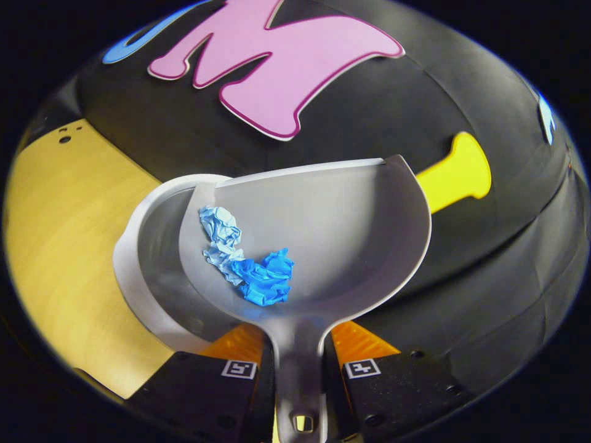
[request] In terms of distance to the camera, which is greater: the grey dustpan at (343, 227) or pixel (263, 198)?
[reply] pixel (263, 198)
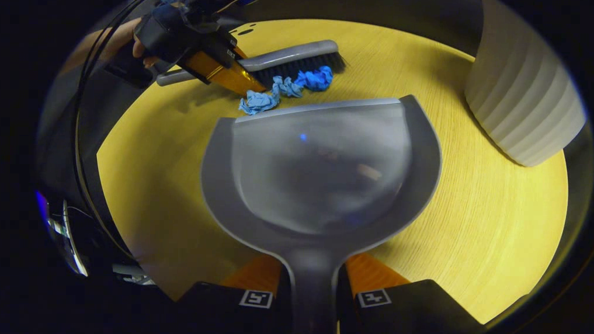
[request] In terms of distance to the camera, which is greater: pixel (356, 237) or the dustpan at (318, 174)?
[reply] dustpan at (318, 174)
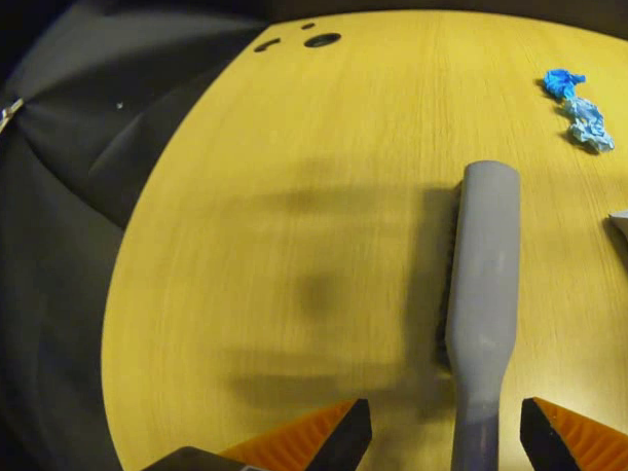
[request] In terms of distance to the camera, which is greater: the small grey plastic broom at (480, 294) or pixel (352, 282)?
[reply] pixel (352, 282)
